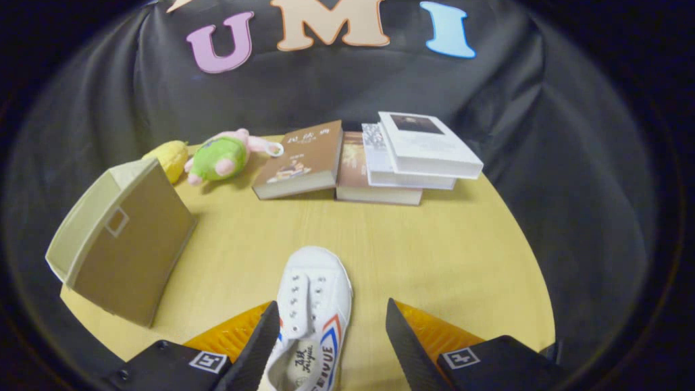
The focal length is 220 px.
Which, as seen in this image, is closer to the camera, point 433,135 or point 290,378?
point 290,378

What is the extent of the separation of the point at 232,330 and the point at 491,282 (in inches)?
14.05

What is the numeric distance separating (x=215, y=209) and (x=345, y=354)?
1.297ft

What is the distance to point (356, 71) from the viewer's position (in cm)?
65.2

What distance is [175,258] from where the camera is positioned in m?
0.302

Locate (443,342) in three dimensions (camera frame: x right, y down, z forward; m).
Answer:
(0.048, 0.079, 0.077)

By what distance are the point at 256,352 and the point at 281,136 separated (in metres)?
0.716

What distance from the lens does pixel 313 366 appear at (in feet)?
0.508

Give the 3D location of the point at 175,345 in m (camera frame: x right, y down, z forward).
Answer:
(-0.076, 0.072, 0.051)

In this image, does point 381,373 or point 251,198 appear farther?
point 251,198

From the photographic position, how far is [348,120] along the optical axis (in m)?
0.787

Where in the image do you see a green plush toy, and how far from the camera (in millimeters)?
(221, 157), 409 millimeters

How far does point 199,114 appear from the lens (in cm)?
74.7

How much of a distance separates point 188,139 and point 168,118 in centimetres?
17.5

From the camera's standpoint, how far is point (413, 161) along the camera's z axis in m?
0.355

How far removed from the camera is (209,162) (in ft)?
1.326

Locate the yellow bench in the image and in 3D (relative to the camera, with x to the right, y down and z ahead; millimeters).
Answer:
[439, 252], at (148, 101, 322)

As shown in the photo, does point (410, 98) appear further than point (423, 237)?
Yes

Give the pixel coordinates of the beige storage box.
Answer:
[125,243]

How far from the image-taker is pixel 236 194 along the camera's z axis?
441mm
